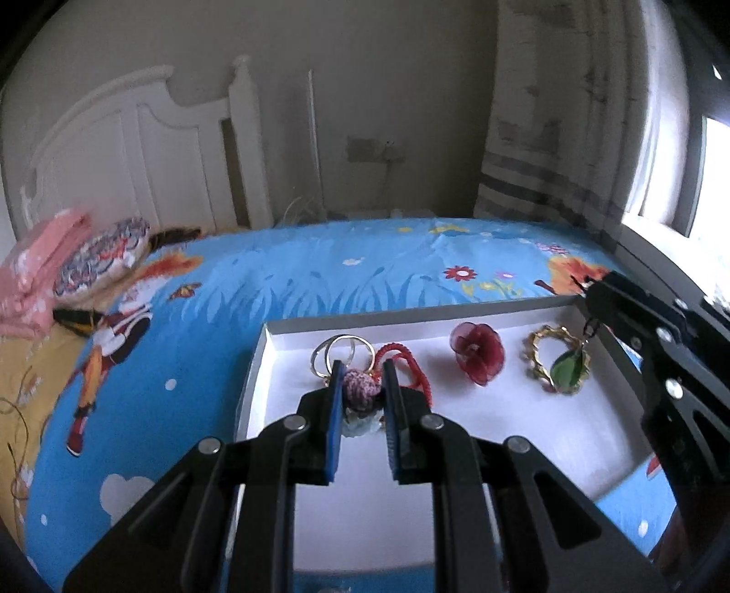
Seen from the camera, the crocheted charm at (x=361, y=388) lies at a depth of 4.1 in.
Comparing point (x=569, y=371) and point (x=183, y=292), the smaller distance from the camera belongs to point (x=569, y=371).
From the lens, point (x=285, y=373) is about 8.0 in away.
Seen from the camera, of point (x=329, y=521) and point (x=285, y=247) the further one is point (x=285, y=247).
